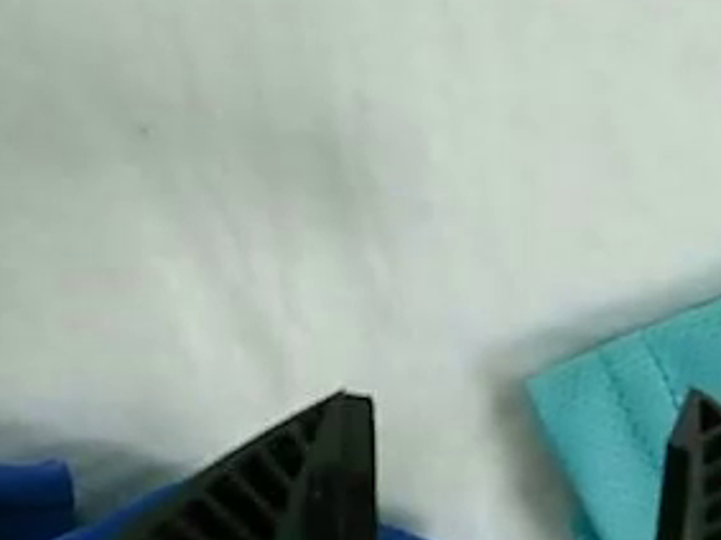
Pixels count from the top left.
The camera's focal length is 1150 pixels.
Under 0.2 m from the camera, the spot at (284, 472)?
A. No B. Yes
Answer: B. Yes
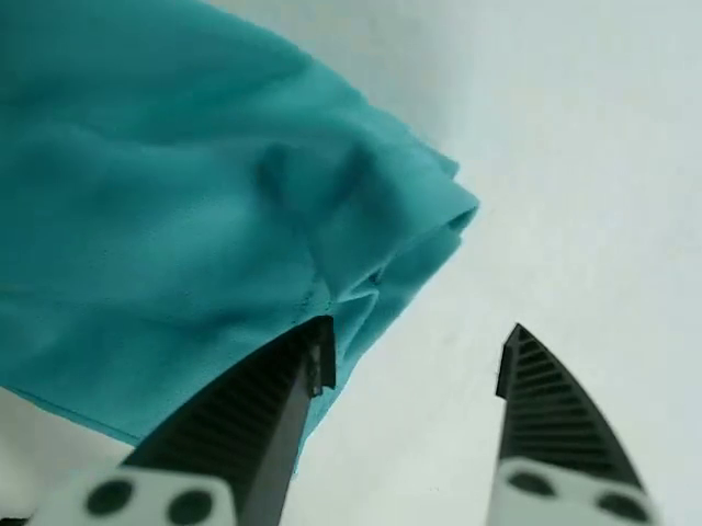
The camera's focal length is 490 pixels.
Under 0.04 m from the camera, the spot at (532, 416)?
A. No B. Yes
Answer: A. No
